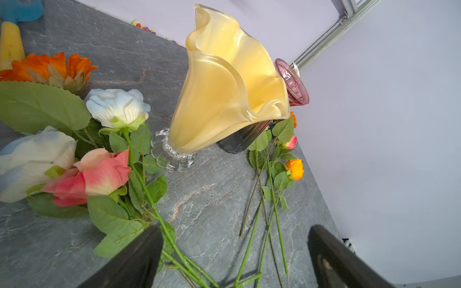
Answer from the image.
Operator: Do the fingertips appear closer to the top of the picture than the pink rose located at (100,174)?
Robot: no
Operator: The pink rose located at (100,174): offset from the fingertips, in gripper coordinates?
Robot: 155 millimetres left, 30 millimetres down, 91 millimetres forward
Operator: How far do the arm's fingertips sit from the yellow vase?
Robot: 106 millimetres
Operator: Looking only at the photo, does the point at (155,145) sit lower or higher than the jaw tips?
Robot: higher
